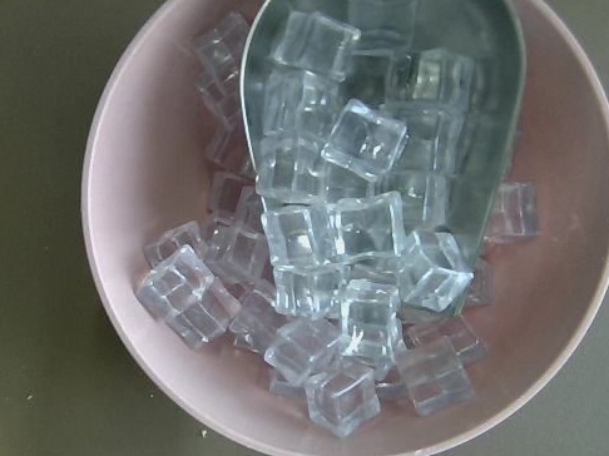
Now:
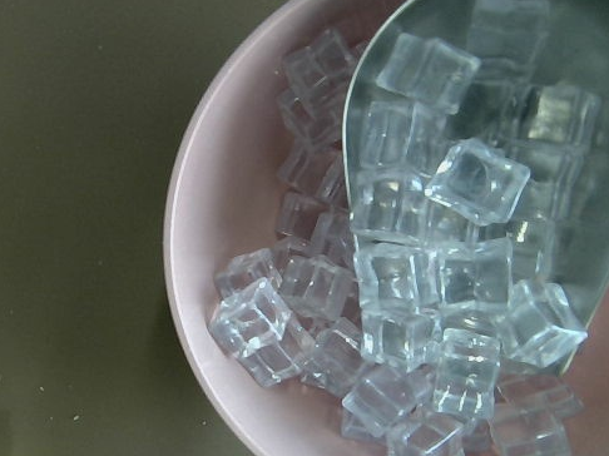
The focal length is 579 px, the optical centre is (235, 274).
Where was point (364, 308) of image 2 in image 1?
[274, 265]
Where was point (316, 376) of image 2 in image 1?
[246, 339]
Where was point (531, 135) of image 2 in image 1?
[414, 98]
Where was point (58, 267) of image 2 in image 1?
[7, 254]
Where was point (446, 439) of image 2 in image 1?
[357, 382]
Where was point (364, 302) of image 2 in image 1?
[274, 260]
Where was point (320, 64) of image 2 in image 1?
[228, 47]
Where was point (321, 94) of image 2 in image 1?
[227, 72]
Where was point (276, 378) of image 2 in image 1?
[205, 341]
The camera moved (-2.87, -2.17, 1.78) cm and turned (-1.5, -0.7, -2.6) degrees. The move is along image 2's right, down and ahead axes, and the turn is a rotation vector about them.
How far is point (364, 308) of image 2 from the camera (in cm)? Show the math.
In image 1: (274, 265)
Lens distortion: small
Without the rotation = (274, 265) rotated by (1.5, 0.7, 2.6) degrees = (282, 252)
Shift in x = 282 - 364 = -82 px
Pixels from centre = 282 - 235 = 47 px
Depth = (focal length × move right - pixels from centre × move ahead) / shift = (579 × (-2.87) - 47 × 1.78) / (-82) = (-1661.73 - 83.66) / (-82) = -1745.39 / (-82) = 21.3 cm
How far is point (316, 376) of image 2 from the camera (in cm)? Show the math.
In image 1: (246, 339)
Lens distortion: small
Without the rotation = (246, 339) rotated by (1.5, 0.7, 2.6) degrees = (250, 324)
Shift in x = 250 - 316 = -66 px
Pixels from centre = 250 - 235 = 15 px
Depth = (focal length × move right - pixels from centre × move ahead) / shift = (579 × (-2.87) - 15 × 1.78) / (-66) = (-1661.73 - 26.7) / (-66) = -1688.43 / (-66) = 25.6 cm
